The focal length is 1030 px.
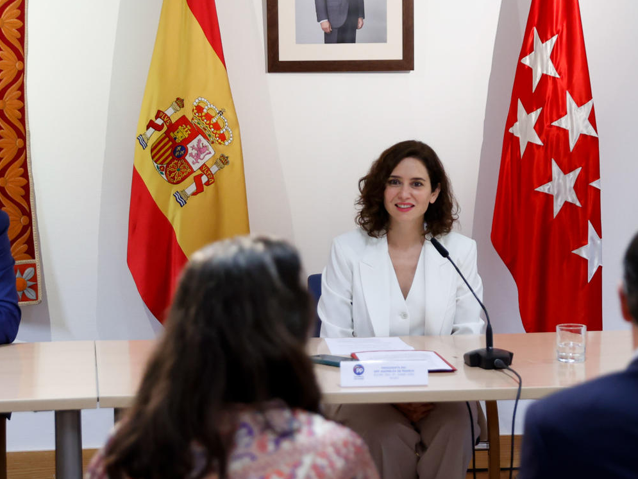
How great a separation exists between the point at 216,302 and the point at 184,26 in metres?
2.75

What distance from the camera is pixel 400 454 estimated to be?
2.99m

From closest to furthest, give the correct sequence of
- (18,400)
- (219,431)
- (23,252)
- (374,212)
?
(219,431), (18,400), (374,212), (23,252)

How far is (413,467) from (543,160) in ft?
4.86

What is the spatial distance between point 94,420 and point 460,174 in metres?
1.79

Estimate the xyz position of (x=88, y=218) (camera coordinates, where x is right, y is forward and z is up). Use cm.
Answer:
(-92, 422, 8)

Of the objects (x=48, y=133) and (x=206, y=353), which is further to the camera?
(x=48, y=133)

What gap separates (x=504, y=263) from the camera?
4.11 meters

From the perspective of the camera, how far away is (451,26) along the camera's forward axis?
417cm

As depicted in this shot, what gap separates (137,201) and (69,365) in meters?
1.33

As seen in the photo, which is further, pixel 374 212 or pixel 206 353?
pixel 374 212

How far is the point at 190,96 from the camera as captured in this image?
3999 mm

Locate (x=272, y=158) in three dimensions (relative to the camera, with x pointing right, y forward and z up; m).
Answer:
(-0.19, 4.22, 0.33)

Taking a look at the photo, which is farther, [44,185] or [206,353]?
[44,185]

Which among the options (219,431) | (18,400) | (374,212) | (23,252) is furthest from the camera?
(23,252)

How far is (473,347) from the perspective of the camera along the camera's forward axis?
2929mm

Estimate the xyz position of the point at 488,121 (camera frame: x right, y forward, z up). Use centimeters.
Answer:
(70, 420, 49)

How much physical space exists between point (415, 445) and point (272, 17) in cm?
192

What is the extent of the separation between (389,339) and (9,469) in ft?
6.45

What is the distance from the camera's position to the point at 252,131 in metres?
4.21

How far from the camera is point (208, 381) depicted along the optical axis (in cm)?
141

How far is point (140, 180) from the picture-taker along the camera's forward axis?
13.1 feet

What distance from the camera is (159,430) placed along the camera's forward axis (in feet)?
4.56
